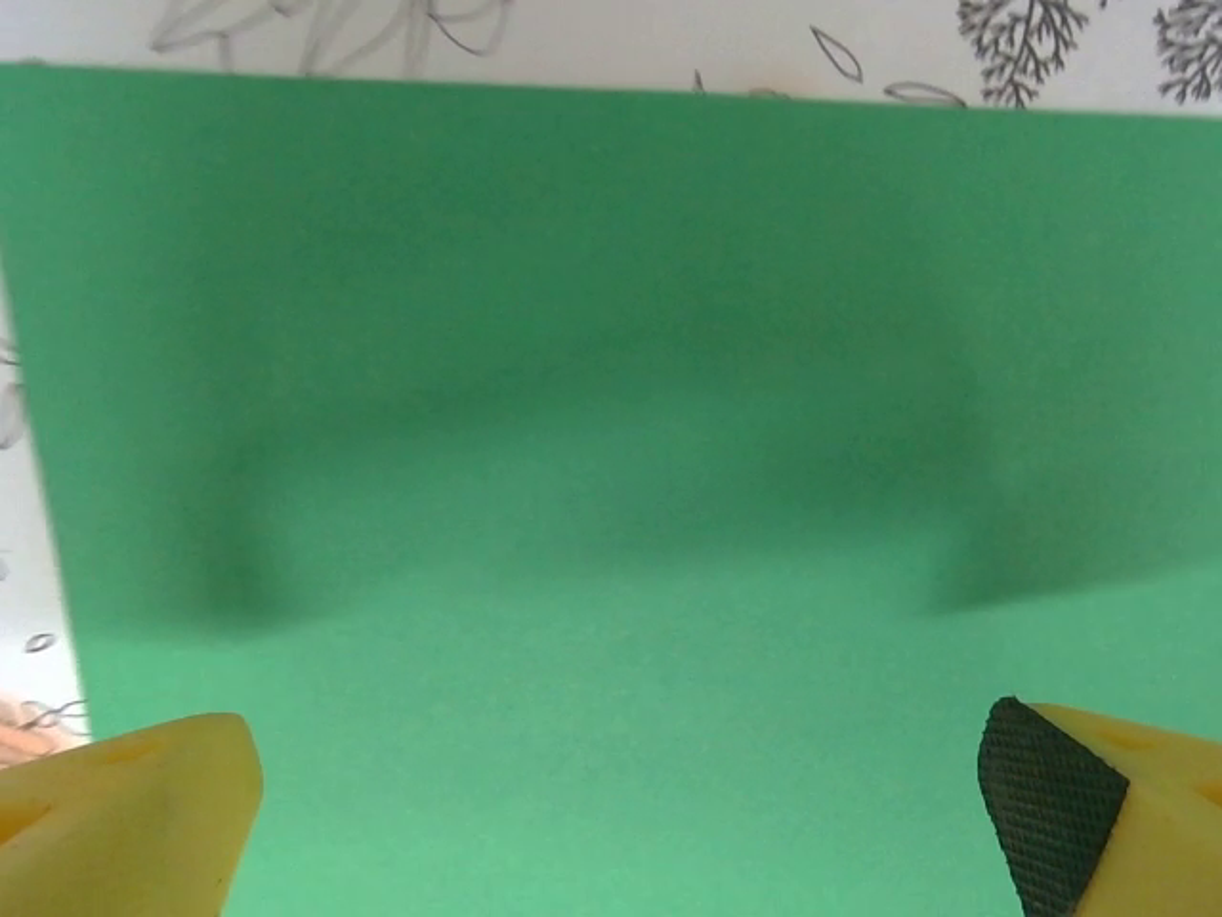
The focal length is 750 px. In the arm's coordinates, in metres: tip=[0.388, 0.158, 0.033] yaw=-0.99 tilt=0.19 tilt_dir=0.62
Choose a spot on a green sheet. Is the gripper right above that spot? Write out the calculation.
Green sheet: pixel (611, 381)
Going straight down, the gripper lands at: (624, 664)
Gap right in the image ≈ -0.001 m
Gap up in the image ≈ 0.042 m
Image right, in the arm's axes = (cos(yaw), sin(yaw)) = (cos(-0.99), sin(-0.99)) = (0.549, -0.836)
Image up, in the arm's axes = (-sin(yaw), cos(yaw)) = (0.836, 0.549)
Move = gap right × image right + gap up × image up = -0.001 × (0.549, -0.836) + 0.042 × (0.836, 0.549) = (0.035, 0.024) m
Target = tip + move = (0.388, 0.158) + (0.035, 0.024) = (0.423, 0.182) m
Distance to move = √(0.035² + 0.024²) = 0.042 m
Lined up (within 0.02 m)? 0.042 ≥ 0.02, so no
